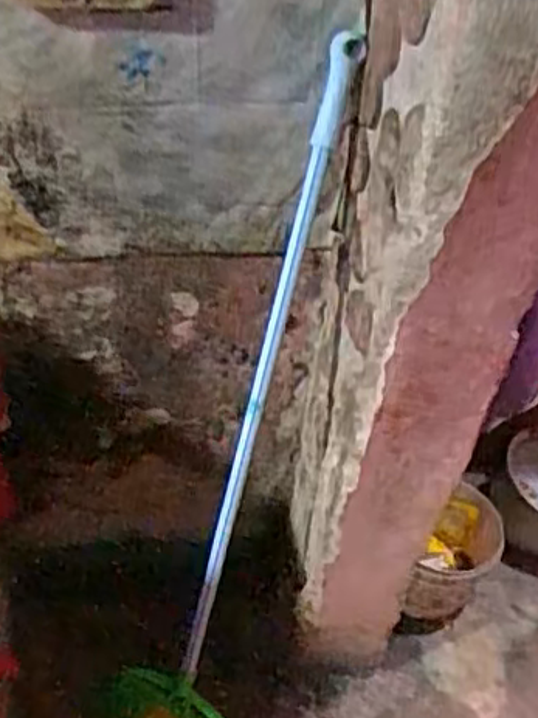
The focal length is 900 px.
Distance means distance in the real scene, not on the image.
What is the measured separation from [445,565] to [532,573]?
0.164 m

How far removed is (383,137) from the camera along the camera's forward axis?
2.989 ft

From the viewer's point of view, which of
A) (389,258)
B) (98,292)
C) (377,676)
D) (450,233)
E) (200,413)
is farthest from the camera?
(377,676)

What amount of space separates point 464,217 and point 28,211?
0.494m

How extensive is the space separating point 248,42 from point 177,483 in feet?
2.153

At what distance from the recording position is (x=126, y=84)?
92.3 cm

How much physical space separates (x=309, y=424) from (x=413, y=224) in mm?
506

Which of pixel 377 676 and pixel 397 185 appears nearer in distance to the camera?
pixel 397 185

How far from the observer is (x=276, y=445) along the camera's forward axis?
54.09 inches

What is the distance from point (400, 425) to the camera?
40.19 inches

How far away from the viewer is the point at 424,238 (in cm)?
84.6

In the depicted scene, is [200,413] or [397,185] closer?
[397,185]

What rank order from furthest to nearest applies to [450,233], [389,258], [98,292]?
[98,292], [389,258], [450,233]

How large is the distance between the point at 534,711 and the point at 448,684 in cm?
14.9

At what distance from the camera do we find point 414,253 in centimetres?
86.8

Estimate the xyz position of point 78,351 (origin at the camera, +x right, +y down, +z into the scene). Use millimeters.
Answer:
(-254, -9, 1203)

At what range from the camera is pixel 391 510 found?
1153 millimetres

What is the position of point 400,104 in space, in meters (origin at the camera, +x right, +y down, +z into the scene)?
(0.118, -0.225, 0.863)

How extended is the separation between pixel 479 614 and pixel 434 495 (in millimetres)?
586

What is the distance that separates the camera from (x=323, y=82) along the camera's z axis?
938mm

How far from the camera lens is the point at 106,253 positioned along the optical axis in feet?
3.581

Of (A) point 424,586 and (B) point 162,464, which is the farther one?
(A) point 424,586

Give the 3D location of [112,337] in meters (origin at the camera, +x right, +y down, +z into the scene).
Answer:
(-0.206, -0.027, 1.192)
